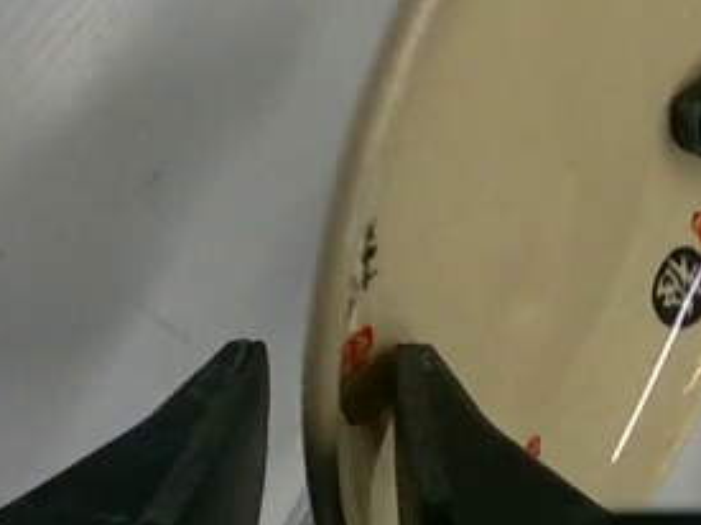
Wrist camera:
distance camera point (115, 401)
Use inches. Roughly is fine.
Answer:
It's 13 in away.
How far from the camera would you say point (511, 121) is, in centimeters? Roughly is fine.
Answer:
I'd say 16 cm.
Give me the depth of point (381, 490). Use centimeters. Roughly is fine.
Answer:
Looks like 15 cm.
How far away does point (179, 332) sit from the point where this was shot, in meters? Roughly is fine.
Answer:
Estimated at 0.33 m.
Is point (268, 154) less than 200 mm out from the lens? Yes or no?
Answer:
No.
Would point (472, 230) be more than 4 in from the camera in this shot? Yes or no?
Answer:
Yes.
